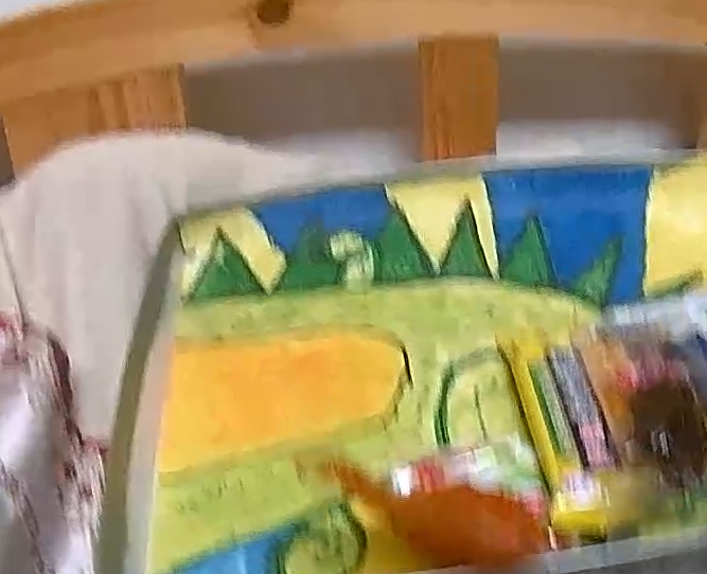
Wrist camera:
The camera is separated from point (x=30, y=158) by 19 inches.
Taking depth into account, point (x=427, y=228) and point (x=483, y=502) are 9 inches apart.
In this image, the depth of point (x=569, y=131) is roughly 20 inches.
